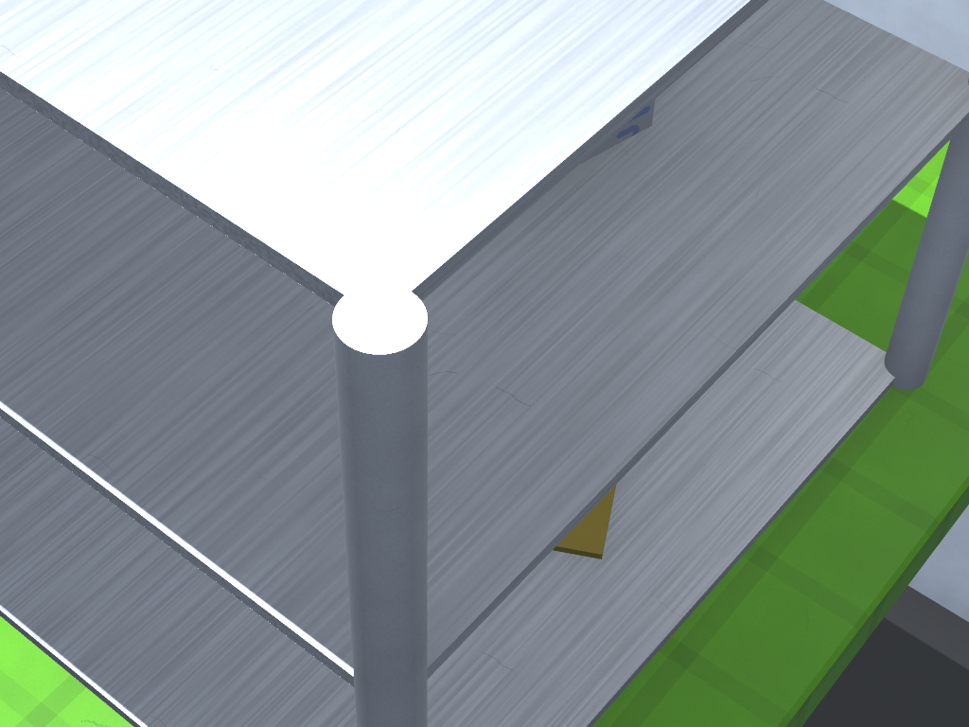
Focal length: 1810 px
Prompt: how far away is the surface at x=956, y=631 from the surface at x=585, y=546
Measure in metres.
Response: 0.913

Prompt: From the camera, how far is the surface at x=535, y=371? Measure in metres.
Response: 0.518

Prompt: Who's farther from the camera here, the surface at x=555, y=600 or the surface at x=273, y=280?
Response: surface at x=555, y=600

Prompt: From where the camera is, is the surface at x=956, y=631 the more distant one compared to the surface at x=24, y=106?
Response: yes

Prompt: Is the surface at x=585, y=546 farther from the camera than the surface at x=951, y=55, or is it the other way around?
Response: surface at x=951, y=55

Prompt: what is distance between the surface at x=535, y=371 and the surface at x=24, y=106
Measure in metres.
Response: 0.196

